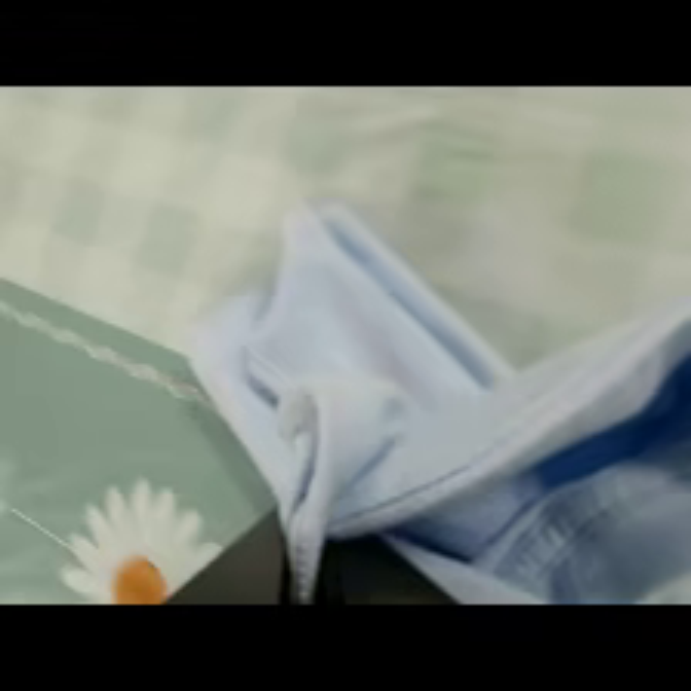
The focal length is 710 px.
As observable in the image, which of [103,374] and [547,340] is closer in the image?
[547,340]

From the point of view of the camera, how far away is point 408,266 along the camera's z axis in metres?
0.36

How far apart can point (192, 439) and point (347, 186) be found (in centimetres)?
16.6

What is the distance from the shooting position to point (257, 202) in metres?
0.41

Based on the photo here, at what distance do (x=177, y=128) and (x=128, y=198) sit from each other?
5.6 cm

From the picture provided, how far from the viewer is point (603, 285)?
1.018 ft

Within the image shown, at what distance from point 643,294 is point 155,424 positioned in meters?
0.27

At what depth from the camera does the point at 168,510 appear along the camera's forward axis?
405 millimetres

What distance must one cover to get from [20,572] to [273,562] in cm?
35.4

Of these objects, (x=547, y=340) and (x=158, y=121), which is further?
(x=158, y=121)

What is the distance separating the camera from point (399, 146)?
0.37 metres

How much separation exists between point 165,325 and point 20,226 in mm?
162

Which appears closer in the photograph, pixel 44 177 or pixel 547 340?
pixel 547 340

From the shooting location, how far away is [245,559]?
15.0 centimetres

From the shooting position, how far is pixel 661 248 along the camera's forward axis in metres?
0.30

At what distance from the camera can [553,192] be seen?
328mm

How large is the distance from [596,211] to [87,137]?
34.2 cm

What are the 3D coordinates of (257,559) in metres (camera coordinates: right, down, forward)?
(-0.009, 0.038, 0.151)

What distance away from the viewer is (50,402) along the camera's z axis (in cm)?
46.4

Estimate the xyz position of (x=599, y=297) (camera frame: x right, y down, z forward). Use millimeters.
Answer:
(131, -38, 310)

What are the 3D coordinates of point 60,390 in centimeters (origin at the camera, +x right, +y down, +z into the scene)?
(-15.7, 0.4, 46.3)
